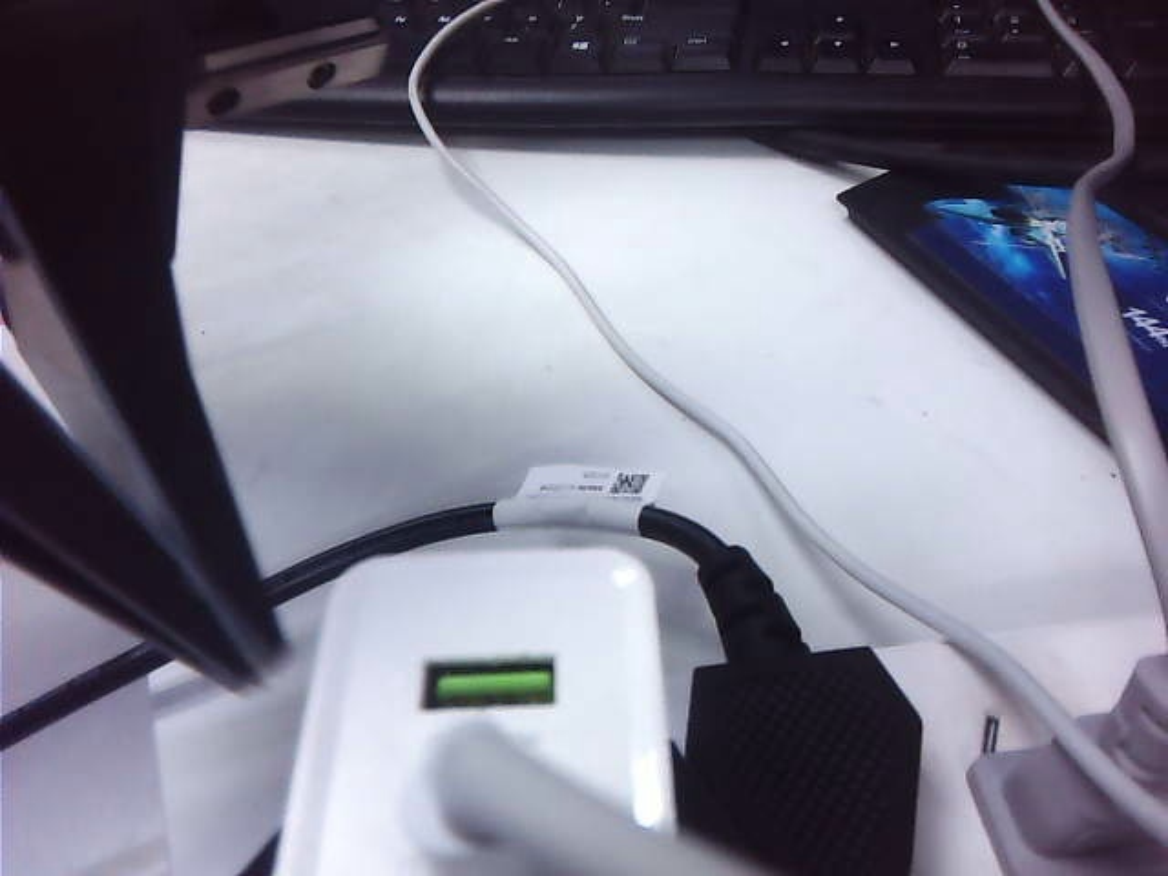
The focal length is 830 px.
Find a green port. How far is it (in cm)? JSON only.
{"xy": [488, 685], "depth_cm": 7.8}
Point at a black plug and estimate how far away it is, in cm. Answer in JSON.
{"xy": [794, 740], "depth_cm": 12.4}
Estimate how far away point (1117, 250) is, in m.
0.253
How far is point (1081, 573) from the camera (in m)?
0.195
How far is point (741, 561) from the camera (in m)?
0.155
